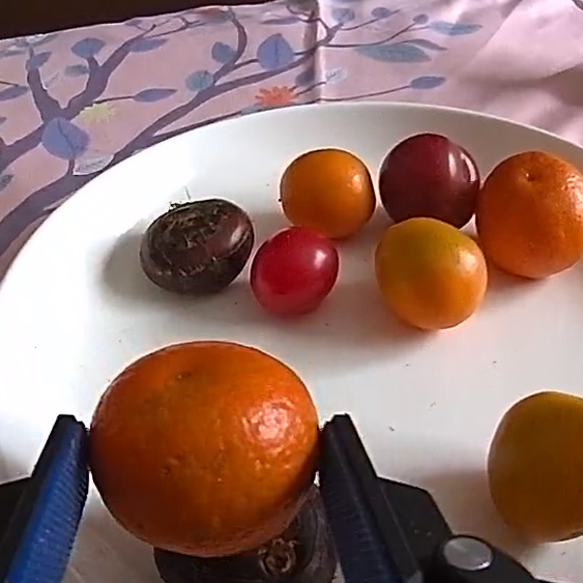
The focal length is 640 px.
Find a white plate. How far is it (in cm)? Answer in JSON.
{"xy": [74, 311], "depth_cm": 21.5}
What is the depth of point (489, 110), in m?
0.329
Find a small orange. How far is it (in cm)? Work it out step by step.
Pixel: (206, 433)
Endpoints: (89, 442), (314, 453)
Span in pixels = √((314 − 89)² + (453 − 442)²) = 225 px
Actual span ≈ 4.1 cm
Distance from the camera = focal length × actual span ÷ span in pixels = 640 × 4.1 ÷ 225 = 11.7 cm
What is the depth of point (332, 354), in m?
0.203
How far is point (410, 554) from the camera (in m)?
0.077
